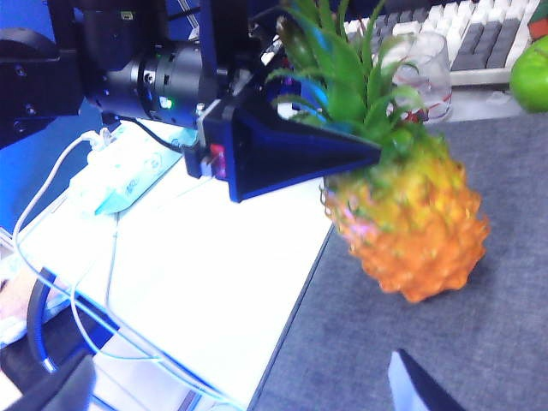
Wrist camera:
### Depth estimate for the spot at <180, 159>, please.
About 26.3 inches

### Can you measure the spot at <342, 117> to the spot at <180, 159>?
About 19.0 inches

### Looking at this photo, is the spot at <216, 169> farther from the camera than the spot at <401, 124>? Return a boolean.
False

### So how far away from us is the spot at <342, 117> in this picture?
About 9.2 inches

